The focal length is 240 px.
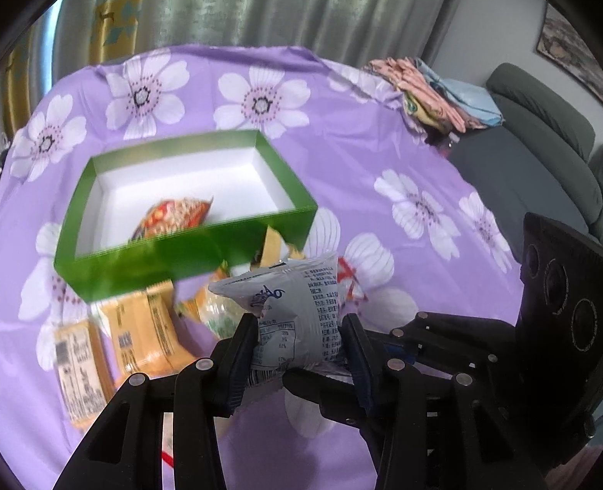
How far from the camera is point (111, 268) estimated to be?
0.16 m

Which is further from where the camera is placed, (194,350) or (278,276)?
(194,350)

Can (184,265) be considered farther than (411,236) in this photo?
No

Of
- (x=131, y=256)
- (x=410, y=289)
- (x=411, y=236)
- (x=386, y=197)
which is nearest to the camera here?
(x=131, y=256)

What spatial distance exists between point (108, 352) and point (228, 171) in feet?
1.03

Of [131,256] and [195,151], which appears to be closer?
[131,256]

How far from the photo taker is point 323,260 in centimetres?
13.0

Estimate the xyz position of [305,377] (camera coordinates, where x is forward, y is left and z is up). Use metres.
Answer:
(0.094, -0.002, -0.059)

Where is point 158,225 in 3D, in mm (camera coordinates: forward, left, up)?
(207, 143, 21)

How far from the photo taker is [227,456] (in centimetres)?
12.3

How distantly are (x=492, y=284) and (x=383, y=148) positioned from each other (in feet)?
1.47

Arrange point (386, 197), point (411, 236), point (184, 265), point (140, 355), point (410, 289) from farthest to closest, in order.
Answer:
point (386, 197), point (411, 236), point (410, 289), point (184, 265), point (140, 355)

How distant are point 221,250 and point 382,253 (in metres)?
0.21

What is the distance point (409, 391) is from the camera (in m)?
0.06

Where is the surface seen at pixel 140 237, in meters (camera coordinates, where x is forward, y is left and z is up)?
(0.208, 0.168, 0.011)

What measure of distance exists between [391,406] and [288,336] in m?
0.05

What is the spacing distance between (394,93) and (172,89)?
1.998 feet

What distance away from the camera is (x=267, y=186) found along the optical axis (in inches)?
13.66

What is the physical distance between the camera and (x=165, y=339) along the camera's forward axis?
152mm

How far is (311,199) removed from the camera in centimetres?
24.3

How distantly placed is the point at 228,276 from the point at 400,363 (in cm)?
17.1

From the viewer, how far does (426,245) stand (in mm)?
364

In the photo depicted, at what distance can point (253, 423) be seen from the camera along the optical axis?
5.83 inches
